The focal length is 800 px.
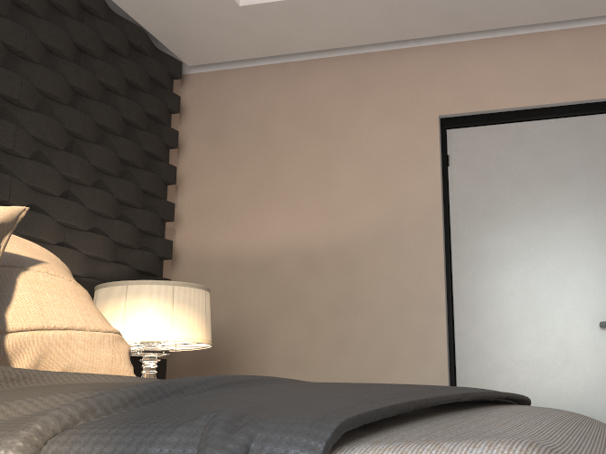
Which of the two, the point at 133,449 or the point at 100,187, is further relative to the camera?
the point at 100,187

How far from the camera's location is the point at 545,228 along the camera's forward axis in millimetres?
3808

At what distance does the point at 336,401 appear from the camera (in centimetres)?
64

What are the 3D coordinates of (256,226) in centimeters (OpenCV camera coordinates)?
(-24, 0, 431)

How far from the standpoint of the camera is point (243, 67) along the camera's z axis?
180 inches

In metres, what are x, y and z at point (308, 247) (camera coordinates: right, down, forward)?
(0.03, 0.10, 4.18)

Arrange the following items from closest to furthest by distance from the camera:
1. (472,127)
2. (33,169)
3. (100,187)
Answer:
(33,169) < (100,187) < (472,127)

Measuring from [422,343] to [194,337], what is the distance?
3.99 feet

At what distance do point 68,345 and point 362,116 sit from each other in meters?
2.81

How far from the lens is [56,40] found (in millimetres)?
3488

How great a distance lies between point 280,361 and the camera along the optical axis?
4.10 m

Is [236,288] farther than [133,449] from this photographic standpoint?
Yes

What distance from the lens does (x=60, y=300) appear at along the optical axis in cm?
171

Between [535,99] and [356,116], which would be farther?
[356,116]

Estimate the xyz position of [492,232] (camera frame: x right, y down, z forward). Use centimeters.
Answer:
(94, 3, 390)

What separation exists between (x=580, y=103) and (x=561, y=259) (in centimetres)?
81

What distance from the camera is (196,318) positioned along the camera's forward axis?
3175 mm

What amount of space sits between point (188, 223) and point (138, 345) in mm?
1265

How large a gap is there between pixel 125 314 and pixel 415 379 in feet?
4.76

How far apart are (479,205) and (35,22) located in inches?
84.3

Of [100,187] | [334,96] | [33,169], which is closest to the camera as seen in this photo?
[33,169]

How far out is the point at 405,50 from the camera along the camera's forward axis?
4.23 meters

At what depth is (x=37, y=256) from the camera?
180 centimetres
